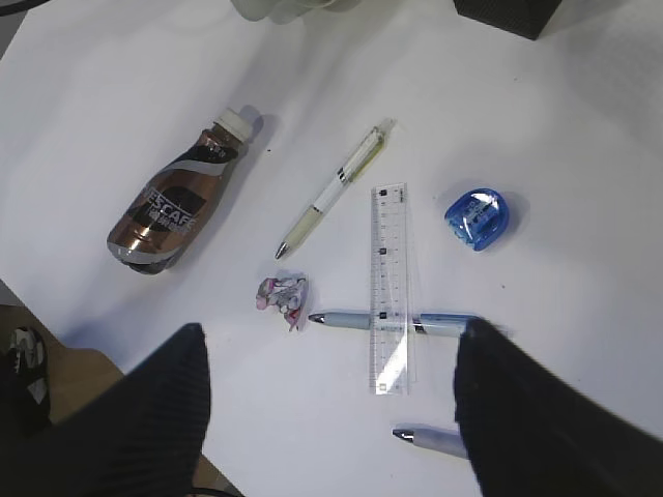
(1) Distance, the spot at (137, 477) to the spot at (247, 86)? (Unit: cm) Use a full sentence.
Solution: The straight-line distance between the spot at (137, 477) and the spot at (247, 86) is 47.0 centimetres.
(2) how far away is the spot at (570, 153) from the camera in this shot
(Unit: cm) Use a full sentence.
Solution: Measured from the camera, the spot at (570, 153) is 35.7 centimetres away.
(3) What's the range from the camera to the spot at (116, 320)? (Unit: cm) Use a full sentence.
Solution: From the viewpoint of this photo, the spot at (116, 320) is 51.0 centimetres away.
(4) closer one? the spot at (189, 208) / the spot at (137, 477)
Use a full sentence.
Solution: Between the spot at (189, 208) and the spot at (137, 477), the one closer to the camera is the spot at (137, 477).
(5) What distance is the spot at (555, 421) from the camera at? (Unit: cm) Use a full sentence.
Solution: The spot at (555, 421) sits 7.6 centimetres from the camera.
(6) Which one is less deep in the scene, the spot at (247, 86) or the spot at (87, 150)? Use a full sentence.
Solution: Of the spot at (247, 86) and the spot at (87, 150), the lower depth value goes to the spot at (247, 86).
